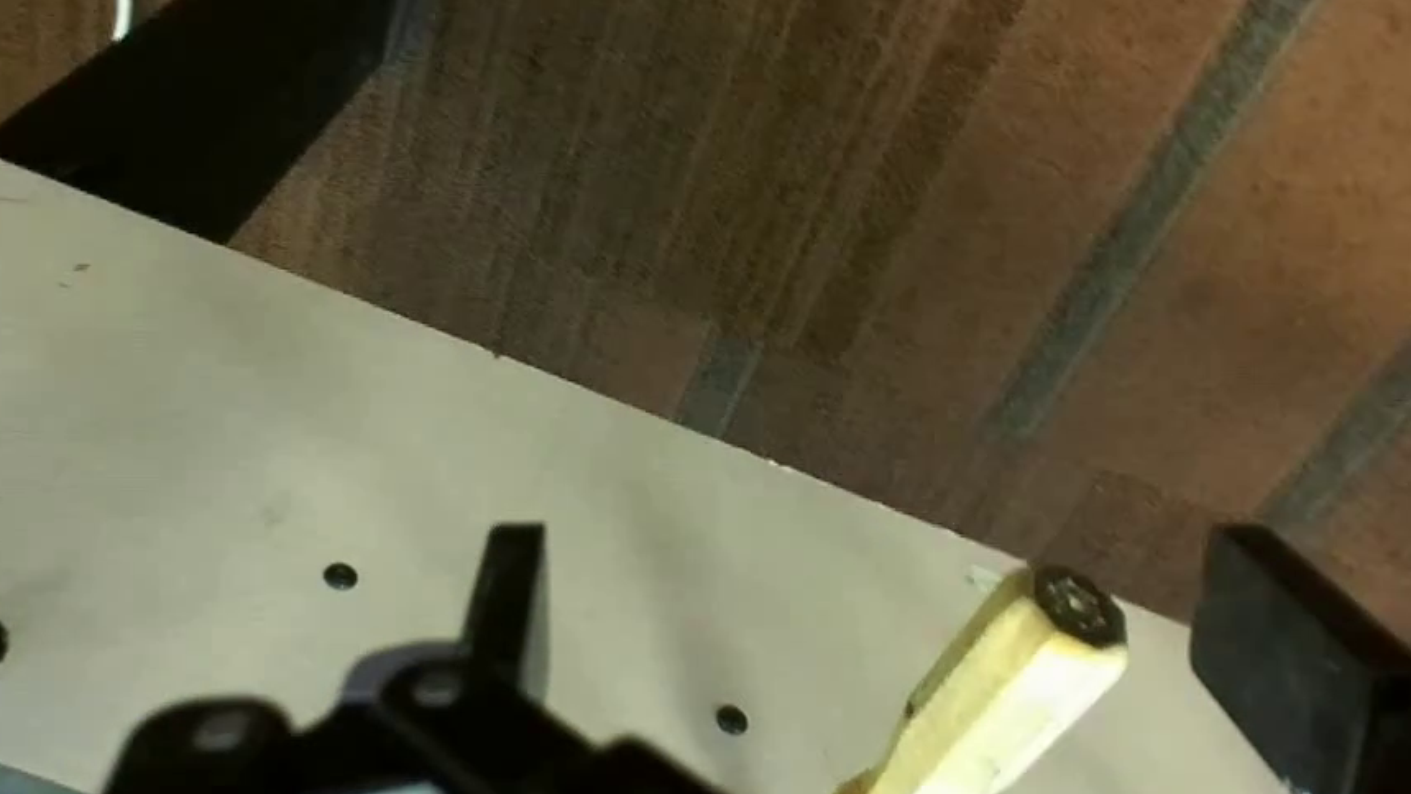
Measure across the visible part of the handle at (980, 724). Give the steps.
Physical span ≈ 3.7 cm
Edges: (923, 679), (1031, 765)
Apparent span = sqrt((1031 - 923)^2 + (765 - 679)^2) = 138 px
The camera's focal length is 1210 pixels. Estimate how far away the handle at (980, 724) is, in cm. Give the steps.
Depth = focal length * physical span / apparent span = 1210 * 3.7 / 138 = 32.4 cm
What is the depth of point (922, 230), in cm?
120.2
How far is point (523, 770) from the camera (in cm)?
9.9
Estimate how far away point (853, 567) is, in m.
0.592
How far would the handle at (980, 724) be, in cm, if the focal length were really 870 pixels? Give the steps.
Depth = focal length * physical span / apparent span = 870 * 3.7 / 138 = 23.3 cm
